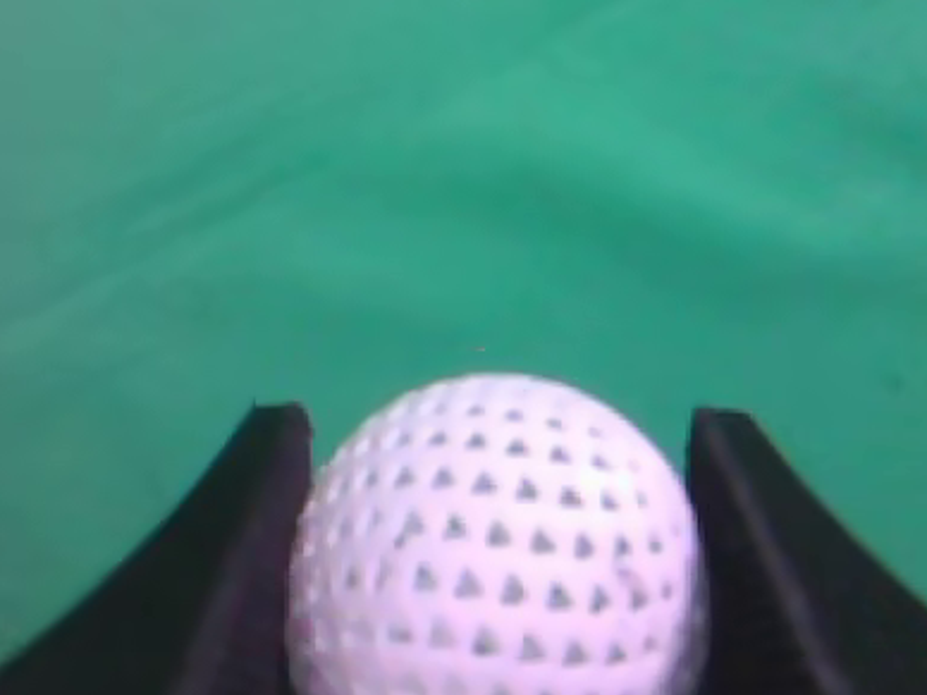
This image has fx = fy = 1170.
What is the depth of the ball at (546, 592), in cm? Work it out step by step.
Actual span ~ 3.3 cm
Edges: (292, 592), (696, 592)
Span in the image = 696 - 292 = 404 px
Depth = focal length * actual span / span in the image = 1170 * 3.3 / 404 = 9.6 cm
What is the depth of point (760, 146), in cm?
20.2
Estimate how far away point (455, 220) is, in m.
0.205
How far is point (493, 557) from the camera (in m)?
0.091
